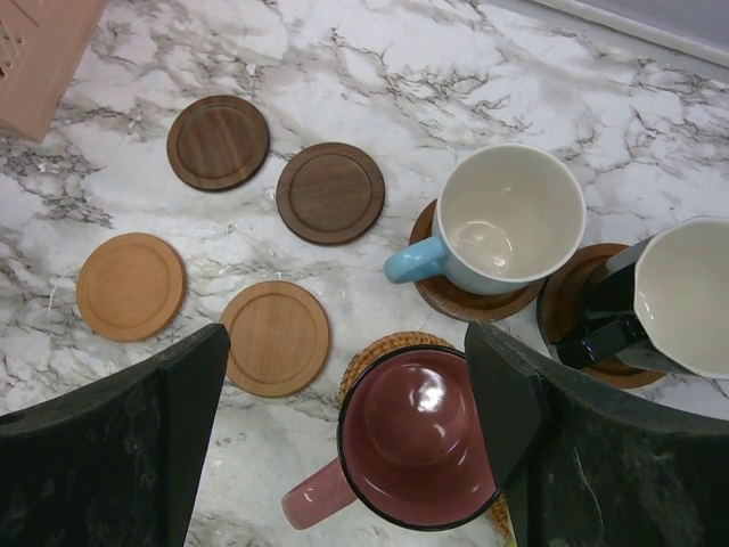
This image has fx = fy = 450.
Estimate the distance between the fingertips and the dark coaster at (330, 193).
9.4 inches
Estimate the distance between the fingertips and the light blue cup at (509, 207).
8.1 inches
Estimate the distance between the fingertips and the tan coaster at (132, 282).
11.1 inches
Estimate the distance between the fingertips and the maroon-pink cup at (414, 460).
8.2 inches
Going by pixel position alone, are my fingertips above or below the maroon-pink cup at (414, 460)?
above
